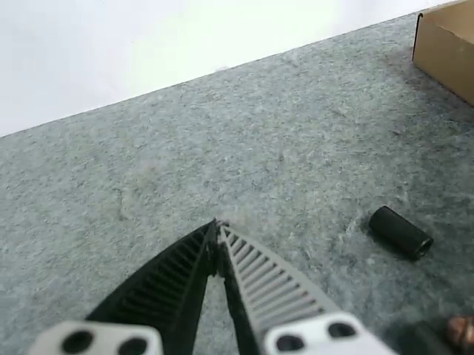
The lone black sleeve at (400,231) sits 20.0 cm from the camera.
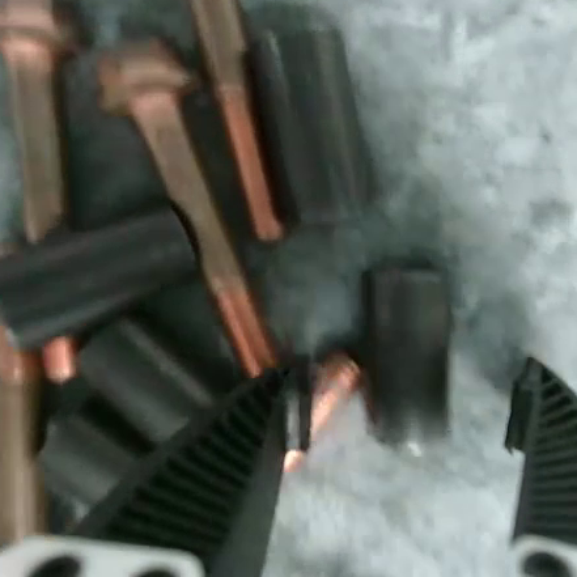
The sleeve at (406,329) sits 11.4 cm from the camera.
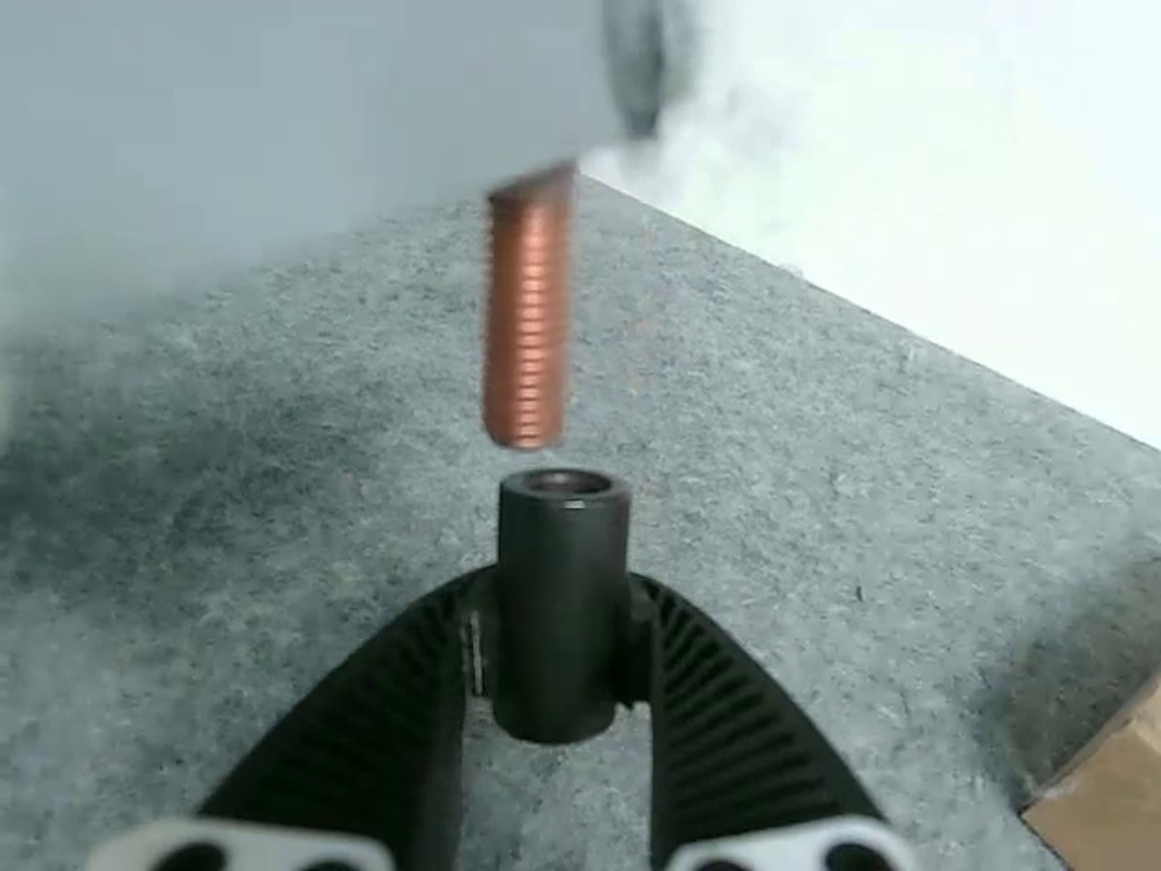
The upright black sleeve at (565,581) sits 11.7 cm from the camera.
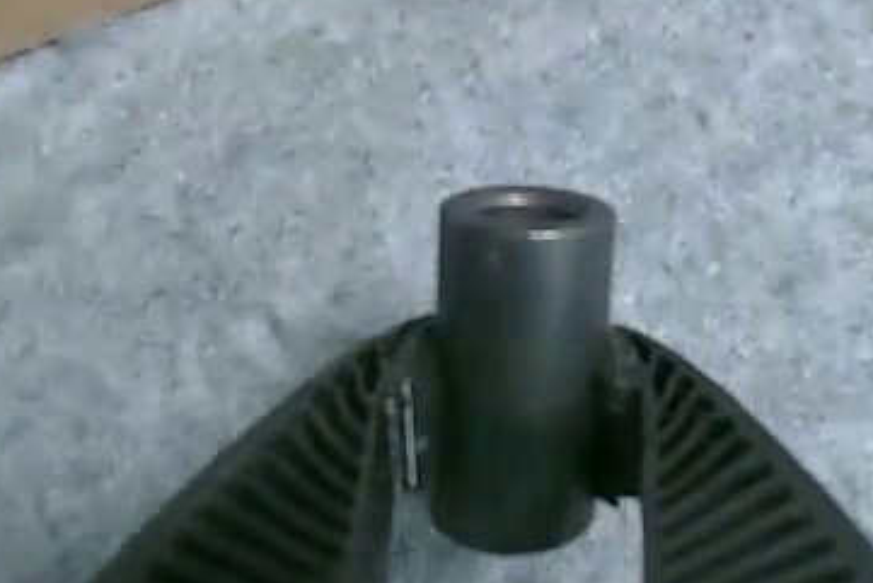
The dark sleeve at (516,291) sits 10.7 cm from the camera.
